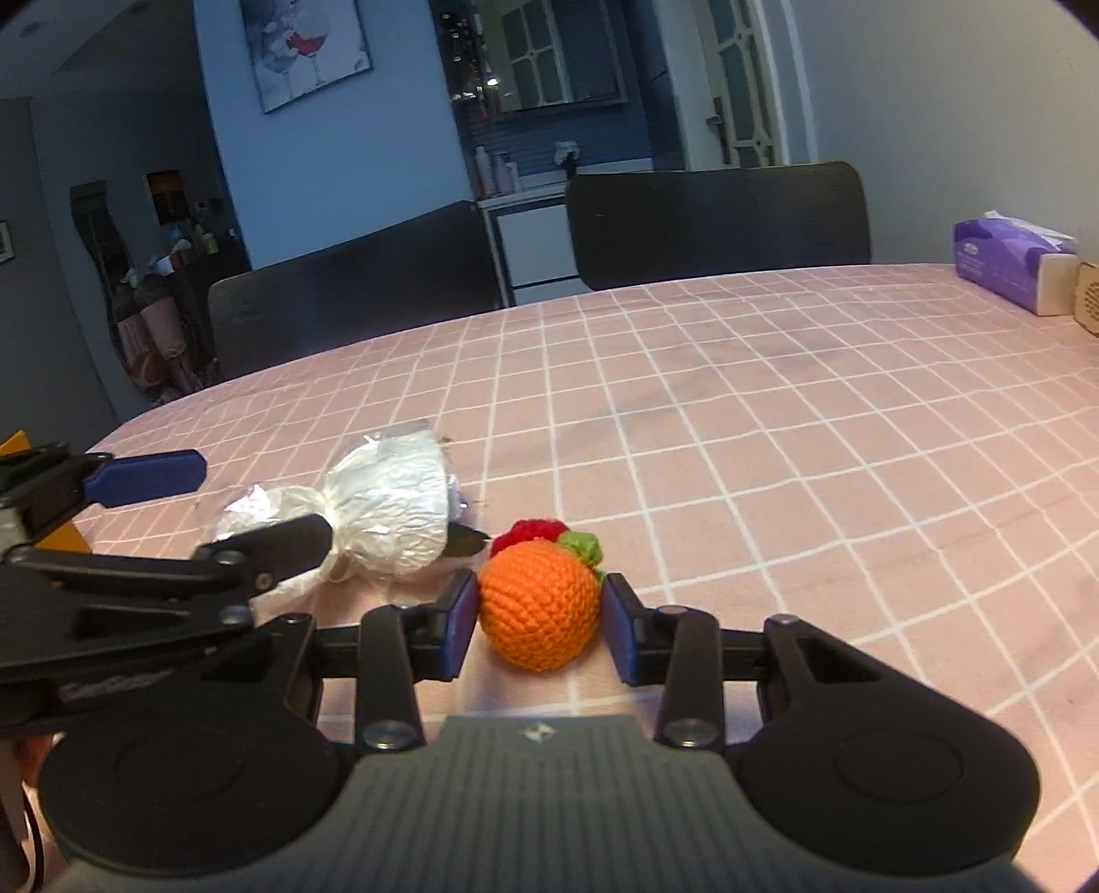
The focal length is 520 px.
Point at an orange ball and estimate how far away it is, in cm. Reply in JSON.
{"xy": [540, 596], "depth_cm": 12.7}
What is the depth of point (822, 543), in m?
0.186
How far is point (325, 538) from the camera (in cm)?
15.0
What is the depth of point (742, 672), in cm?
8.4
